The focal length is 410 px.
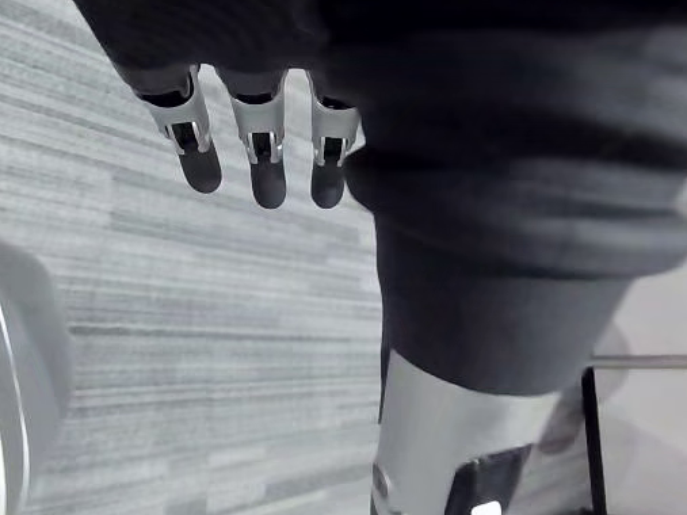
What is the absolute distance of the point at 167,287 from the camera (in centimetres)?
60.8

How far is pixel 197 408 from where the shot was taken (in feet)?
2.02

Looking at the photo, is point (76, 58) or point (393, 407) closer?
point (393, 407)

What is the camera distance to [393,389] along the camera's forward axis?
84 millimetres

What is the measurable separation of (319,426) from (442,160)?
30.25 inches

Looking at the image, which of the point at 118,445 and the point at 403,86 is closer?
the point at 403,86

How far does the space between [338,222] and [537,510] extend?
3.606 ft

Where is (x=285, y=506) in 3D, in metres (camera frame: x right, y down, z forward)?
(-0.098, 0.420, 0.692)

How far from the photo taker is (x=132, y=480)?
546mm

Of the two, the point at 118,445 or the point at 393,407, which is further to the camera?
the point at 118,445

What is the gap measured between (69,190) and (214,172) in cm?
48.0

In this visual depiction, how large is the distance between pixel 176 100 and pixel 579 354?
12.6cm

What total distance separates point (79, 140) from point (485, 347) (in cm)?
64.2

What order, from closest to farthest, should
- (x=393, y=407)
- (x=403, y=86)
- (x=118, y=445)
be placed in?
(x=403, y=86) → (x=393, y=407) → (x=118, y=445)

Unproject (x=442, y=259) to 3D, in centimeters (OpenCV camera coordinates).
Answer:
(1.6, 0.0, 6.7)

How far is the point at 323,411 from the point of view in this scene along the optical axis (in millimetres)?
768

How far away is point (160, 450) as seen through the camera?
22.61 inches

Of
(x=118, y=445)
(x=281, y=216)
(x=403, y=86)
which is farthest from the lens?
(x=281, y=216)

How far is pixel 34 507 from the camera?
46.9 centimetres

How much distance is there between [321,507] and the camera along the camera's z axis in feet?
2.43

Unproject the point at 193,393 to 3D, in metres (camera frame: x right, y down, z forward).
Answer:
(-0.225, 0.204, 0.614)

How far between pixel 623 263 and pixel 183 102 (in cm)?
12.5

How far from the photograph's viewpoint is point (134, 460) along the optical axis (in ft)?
1.81
